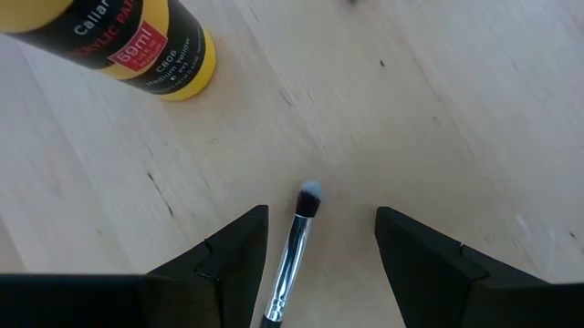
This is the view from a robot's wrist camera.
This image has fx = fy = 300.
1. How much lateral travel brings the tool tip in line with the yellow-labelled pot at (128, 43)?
left 5 cm
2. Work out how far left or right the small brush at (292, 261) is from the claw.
left 1 cm
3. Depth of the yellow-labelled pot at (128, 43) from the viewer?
about 7 cm
